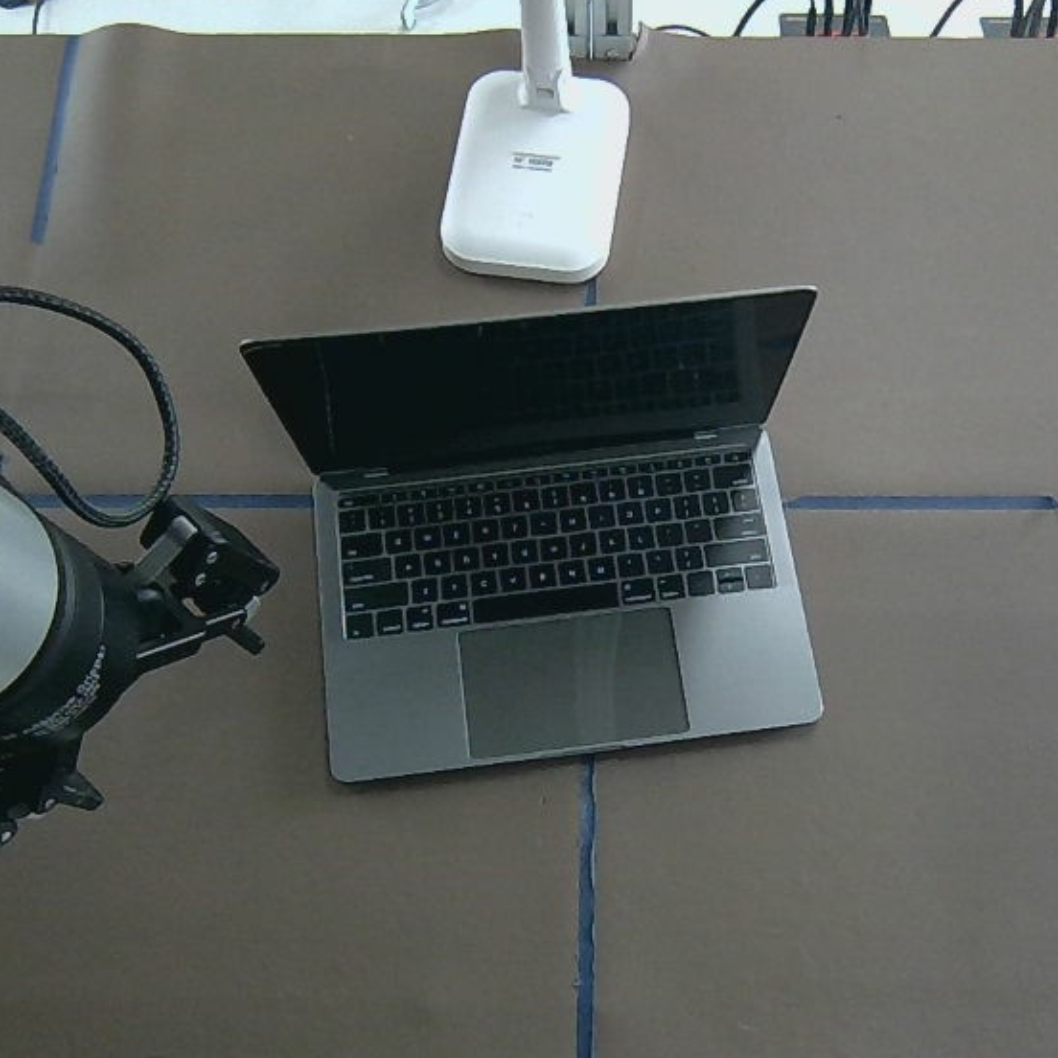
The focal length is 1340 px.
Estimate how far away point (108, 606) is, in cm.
43.1
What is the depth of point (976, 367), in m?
0.94
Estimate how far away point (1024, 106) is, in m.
1.02
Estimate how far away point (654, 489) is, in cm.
89.2
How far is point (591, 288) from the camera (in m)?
0.96
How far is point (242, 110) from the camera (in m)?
1.02
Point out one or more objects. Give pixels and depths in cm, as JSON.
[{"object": "grey laptop", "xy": [436, 457], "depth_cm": 89.5}, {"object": "white desk lamp", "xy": [533, 184], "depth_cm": 96.6}]
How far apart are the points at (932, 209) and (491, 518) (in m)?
0.41
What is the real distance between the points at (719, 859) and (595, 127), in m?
0.54
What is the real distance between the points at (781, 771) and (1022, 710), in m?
0.16
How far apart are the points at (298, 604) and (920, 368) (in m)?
0.46
